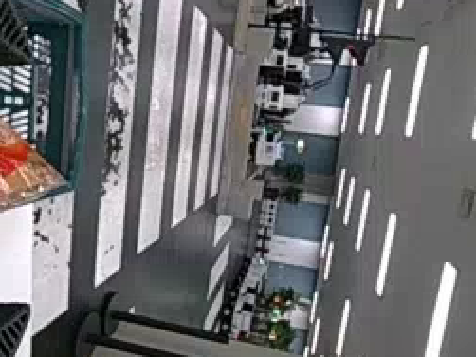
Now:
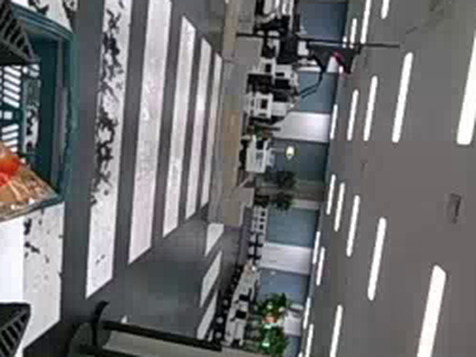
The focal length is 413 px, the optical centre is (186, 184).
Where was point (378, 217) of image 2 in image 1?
[388, 212]
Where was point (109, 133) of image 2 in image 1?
[119, 124]
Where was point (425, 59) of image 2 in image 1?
[441, 52]
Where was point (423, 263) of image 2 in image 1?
[434, 260]
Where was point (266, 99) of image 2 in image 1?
[277, 92]
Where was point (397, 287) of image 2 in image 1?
[406, 283]
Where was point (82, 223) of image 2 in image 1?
[91, 213]
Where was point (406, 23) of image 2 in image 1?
[422, 15]
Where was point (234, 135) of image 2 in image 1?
[244, 128]
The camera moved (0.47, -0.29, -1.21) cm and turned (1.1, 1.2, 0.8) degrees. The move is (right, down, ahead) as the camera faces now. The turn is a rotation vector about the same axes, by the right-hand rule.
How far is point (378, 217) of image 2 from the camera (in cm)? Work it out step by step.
In image 1: (388, 212)
Lens distortion: small
With the camera's turn undone = (388, 212) rotated by (-1.1, -1.2, -0.8) degrees = (378, 217)
Parallax in x = 378 - 378 = 0 px, too small to triangulate
Depth by eye: about 640.1 cm
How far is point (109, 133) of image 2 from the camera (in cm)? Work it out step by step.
In image 1: (119, 124)
Lens distortion: small
With the camera's turn undone = (119, 124) rotated by (-1.1, -1.2, -0.8) degrees = (109, 133)
Parallax in x = 109 - 109 = 0 px, too small to triangulate
Depth by eye: about 271.2 cm
